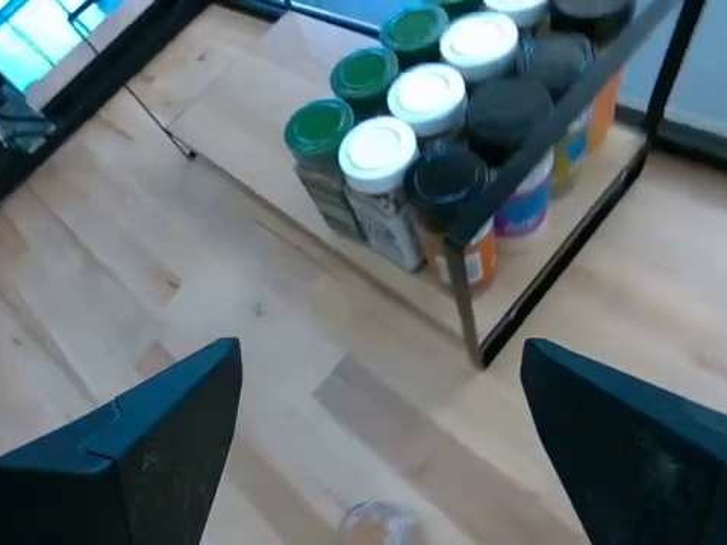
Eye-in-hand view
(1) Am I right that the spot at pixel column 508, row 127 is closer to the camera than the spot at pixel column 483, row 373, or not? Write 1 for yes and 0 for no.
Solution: 1
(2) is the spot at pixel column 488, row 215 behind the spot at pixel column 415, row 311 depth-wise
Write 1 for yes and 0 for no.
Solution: 0
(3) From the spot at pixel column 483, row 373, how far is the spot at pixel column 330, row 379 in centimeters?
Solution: 11.5 centimetres
